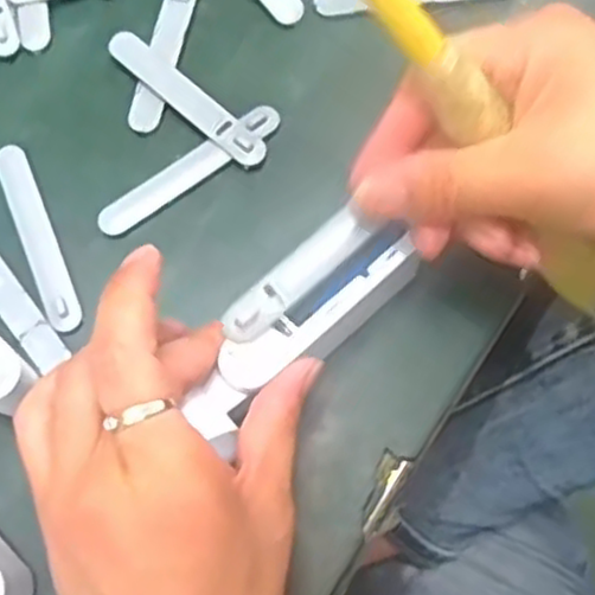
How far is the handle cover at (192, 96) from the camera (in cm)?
38.7
